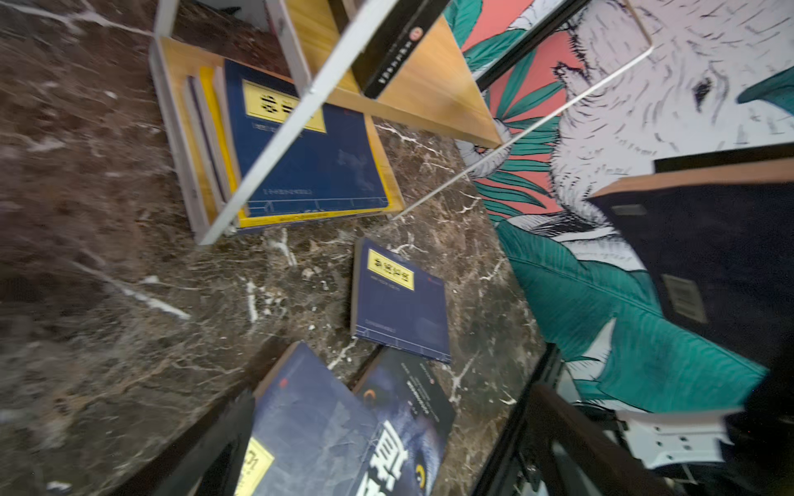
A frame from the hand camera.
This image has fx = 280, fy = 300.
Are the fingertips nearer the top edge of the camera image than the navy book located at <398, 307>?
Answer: No
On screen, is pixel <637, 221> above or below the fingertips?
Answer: Above
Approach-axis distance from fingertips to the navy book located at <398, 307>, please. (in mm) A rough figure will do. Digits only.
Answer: 247
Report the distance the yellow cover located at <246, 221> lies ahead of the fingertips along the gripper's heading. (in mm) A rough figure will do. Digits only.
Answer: 165
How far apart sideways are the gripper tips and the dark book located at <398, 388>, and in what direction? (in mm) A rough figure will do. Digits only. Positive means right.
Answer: +15
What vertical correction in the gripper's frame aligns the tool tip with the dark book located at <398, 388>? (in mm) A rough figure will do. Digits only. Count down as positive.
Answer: +221
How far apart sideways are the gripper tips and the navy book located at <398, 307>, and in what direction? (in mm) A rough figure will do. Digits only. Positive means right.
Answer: +18
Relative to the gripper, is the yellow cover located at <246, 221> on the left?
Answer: Yes
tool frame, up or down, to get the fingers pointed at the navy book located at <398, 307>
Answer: down
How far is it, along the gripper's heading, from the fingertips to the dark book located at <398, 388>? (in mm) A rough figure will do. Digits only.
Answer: 170
